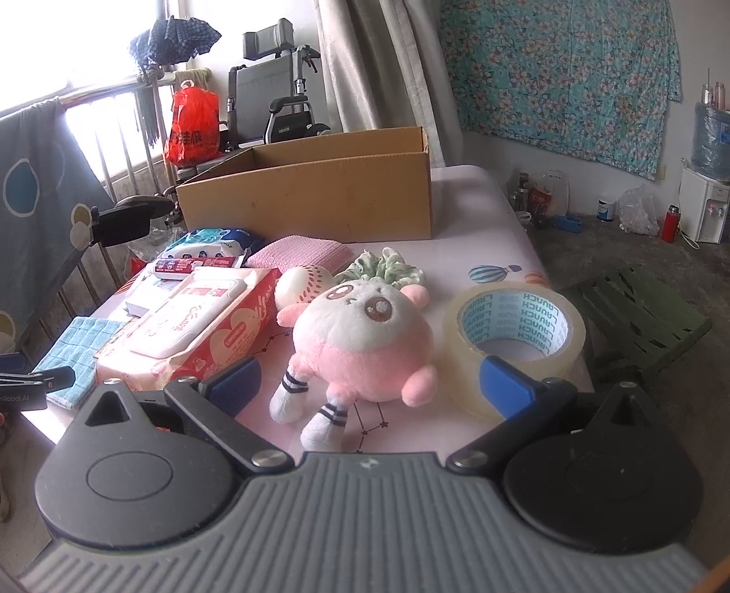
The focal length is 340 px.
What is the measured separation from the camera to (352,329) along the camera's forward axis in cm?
20.6

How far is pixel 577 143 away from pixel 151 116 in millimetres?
2339

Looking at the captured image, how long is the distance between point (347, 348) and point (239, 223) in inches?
15.02

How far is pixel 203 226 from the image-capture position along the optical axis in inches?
20.23

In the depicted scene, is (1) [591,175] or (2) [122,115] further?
(1) [591,175]

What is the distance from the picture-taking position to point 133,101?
1.301m

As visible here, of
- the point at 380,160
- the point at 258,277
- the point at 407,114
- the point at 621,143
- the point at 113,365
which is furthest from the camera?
the point at 621,143

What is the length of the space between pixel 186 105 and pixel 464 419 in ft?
4.359

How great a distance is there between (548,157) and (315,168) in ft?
5.221

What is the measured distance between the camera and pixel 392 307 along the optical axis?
8.59 inches

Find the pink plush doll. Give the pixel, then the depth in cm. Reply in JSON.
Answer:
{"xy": [365, 338], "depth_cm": 20.4}

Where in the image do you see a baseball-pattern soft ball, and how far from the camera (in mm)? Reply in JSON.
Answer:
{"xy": [304, 283], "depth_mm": 285}

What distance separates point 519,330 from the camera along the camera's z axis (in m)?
0.285

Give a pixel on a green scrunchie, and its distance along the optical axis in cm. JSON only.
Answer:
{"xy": [388, 269], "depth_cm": 36.1}

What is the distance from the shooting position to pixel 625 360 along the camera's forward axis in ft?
1.657

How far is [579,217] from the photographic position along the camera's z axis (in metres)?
1.617

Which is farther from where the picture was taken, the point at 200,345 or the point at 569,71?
the point at 569,71

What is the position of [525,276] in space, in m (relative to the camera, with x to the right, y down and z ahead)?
(0.187, -0.009, 0.377)

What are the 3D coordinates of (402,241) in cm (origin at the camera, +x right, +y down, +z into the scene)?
(4.8, -6.3, 49.1)

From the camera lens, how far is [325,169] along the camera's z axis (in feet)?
1.480
